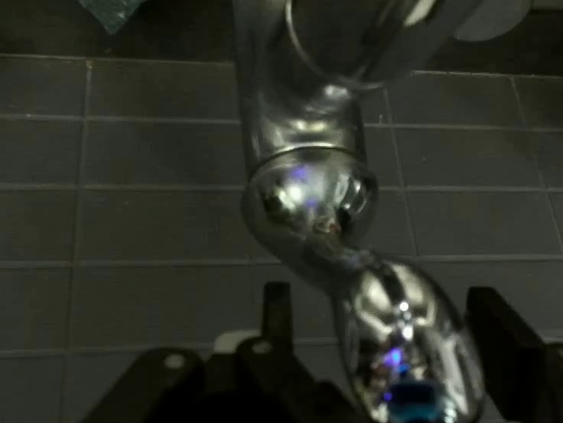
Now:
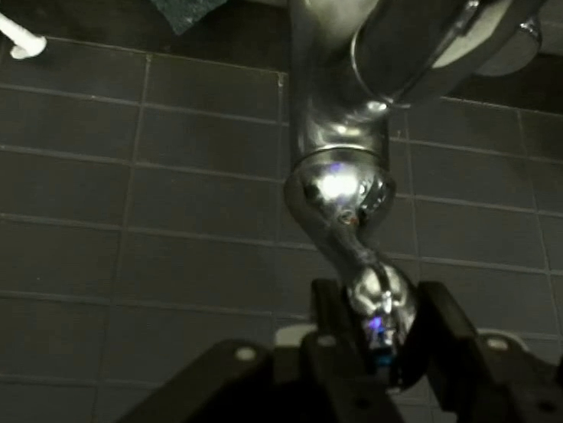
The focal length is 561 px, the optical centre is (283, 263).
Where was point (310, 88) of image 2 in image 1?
[259, 80]
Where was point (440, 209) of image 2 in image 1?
[436, 199]
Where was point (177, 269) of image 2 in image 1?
[141, 304]
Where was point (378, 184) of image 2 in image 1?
[355, 185]
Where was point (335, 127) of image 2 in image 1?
[294, 123]
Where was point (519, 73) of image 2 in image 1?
[510, 35]
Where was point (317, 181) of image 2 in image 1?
[279, 190]
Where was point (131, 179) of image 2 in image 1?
[79, 206]
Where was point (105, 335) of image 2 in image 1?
[63, 391]
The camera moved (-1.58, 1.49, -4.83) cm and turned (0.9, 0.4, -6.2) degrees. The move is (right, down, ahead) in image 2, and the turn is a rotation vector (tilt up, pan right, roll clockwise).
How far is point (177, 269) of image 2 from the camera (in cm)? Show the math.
In image 1: (141, 304)
Lens distortion: small
With the camera's turn undone = (141, 304) rotated by (-0.9, -0.4, 6.2) degrees = (133, 297)
Parallax in x = 133 - 177 = -44 px
Pixels from centre = 133 - 283 = -150 px
Depth = (focal length · move right - pixels from centre · move ahead) / parallax = (561 · (-1.58) - (-150) · (-4.83)) / (-44) = (-886.38 - 724.5) / (-44) = -1610.88 / (-44) = 36.6 cm
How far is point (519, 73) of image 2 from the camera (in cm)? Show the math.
In image 1: (510, 35)
Lens distortion: small
With the camera's turn undone = (510, 35) rotated by (-0.9, -0.4, 6.2) degrees = (527, 71)
Parallax in x = 527 - 519 = 8 px, too small to triangulate
Depth by eye ≈ 43.9 cm
